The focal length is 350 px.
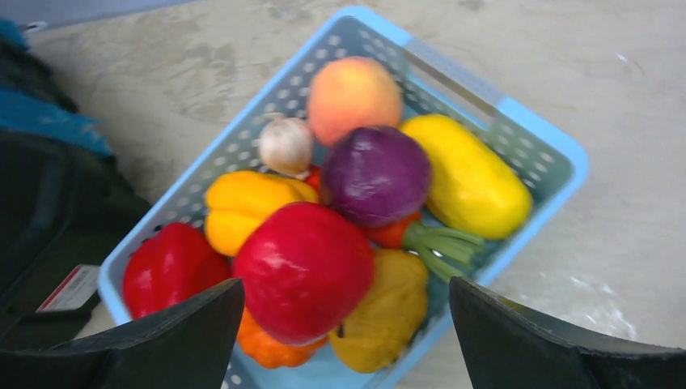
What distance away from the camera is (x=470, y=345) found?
120mm

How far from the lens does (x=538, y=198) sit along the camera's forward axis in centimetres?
23.8

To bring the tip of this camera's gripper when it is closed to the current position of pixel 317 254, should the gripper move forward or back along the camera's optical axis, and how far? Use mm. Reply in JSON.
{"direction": "forward", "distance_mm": 33}

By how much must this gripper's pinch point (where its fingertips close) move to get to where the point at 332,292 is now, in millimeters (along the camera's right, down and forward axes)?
(-6, 11, 31)

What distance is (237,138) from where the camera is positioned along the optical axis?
27.9 centimetres

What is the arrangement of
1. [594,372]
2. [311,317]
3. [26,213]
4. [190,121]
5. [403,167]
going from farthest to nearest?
[190,121]
[26,213]
[403,167]
[311,317]
[594,372]

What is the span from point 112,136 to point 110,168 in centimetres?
9.4

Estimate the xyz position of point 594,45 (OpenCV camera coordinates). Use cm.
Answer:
(20.6, -12.8, 29.0)

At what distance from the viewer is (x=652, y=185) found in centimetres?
25.3

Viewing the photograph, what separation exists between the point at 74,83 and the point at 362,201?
499 millimetres

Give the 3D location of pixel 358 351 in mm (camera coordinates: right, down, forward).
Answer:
(6, 99, 228)

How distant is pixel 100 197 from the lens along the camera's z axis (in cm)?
28.8

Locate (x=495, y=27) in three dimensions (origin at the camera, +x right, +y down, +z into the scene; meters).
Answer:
(0.135, -0.157, 0.320)

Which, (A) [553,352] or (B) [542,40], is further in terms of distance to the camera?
(B) [542,40]

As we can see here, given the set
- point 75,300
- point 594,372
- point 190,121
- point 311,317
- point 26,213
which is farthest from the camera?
point 190,121

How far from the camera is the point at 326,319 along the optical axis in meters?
0.179

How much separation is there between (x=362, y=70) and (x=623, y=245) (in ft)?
0.741

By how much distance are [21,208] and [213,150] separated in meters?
0.135

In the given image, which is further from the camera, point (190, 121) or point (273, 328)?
point (190, 121)

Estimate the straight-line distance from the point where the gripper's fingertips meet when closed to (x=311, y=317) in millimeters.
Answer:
42

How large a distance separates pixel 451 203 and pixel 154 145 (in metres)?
0.347

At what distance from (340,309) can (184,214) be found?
0.576ft

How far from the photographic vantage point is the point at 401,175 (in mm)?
209

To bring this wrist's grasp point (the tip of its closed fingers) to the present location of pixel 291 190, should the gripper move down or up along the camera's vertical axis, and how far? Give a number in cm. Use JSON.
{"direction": "up", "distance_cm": 4.2}

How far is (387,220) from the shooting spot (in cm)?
21.4

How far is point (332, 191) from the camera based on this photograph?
223 millimetres

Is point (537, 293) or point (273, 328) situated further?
point (537, 293)
